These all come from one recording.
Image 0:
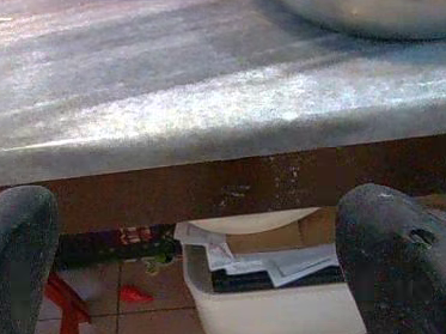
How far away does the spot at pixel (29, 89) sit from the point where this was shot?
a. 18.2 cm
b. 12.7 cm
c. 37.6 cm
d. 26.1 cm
a
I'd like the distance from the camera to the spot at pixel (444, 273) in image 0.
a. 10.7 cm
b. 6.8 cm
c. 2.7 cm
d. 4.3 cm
b
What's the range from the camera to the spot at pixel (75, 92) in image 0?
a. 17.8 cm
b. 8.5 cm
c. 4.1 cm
a
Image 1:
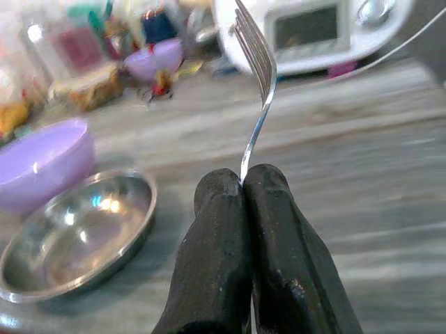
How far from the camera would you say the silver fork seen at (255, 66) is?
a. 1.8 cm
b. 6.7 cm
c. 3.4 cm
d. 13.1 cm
d
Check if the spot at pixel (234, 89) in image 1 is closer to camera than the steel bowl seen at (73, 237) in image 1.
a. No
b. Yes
a
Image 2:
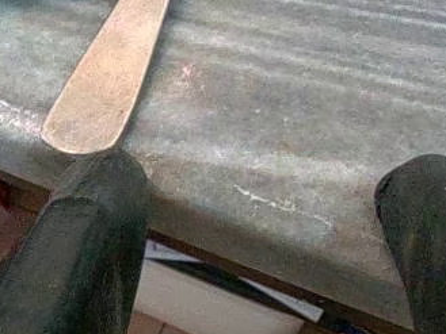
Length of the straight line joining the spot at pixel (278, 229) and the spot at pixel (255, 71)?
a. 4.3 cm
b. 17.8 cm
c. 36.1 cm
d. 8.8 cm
a
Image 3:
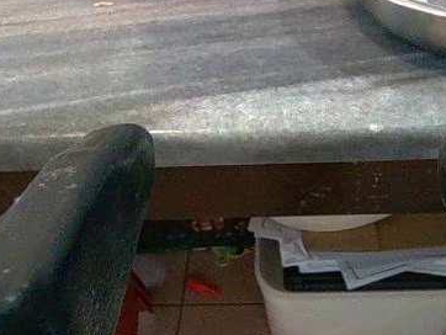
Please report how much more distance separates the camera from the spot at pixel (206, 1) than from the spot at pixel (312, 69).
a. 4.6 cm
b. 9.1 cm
a
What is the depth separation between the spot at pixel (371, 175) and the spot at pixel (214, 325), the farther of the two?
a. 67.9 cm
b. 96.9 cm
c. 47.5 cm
a
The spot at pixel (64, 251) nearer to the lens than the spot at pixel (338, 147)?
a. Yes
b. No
a
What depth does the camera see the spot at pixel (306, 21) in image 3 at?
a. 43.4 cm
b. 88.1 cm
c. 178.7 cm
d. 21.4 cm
d
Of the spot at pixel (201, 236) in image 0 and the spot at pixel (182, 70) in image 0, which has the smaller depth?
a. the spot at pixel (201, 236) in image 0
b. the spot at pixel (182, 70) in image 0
b
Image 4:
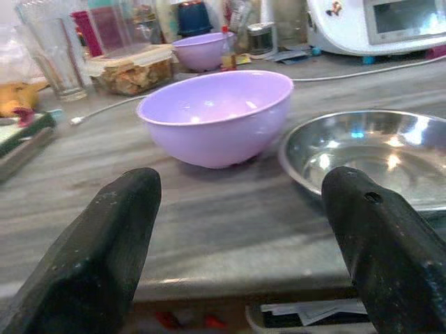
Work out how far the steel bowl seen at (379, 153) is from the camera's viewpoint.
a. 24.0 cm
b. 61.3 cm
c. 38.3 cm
a
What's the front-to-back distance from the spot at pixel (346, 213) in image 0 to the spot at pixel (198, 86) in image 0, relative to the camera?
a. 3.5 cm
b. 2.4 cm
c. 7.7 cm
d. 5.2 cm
c
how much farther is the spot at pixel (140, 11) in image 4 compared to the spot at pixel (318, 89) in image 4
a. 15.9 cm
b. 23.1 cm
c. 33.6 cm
b
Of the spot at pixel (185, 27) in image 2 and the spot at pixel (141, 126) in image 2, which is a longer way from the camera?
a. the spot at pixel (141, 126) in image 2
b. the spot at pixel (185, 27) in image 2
b
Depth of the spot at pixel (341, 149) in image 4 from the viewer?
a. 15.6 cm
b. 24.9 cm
b
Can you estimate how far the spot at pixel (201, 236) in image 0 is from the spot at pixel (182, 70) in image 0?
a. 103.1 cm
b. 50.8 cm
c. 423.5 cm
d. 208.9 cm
b
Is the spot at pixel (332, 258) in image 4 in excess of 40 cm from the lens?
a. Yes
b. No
b
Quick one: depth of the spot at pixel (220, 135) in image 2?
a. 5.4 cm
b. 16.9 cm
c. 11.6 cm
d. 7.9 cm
c
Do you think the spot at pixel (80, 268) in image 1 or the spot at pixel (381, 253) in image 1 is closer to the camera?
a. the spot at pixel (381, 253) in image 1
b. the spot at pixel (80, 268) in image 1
a
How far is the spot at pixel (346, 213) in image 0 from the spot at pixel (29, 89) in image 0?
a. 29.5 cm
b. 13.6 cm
b
